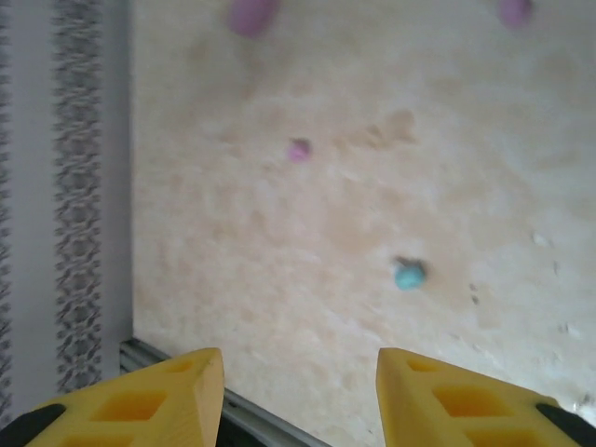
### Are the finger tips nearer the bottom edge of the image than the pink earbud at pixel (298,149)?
yes

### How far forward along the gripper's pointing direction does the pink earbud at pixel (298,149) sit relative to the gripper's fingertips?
27.3 cm

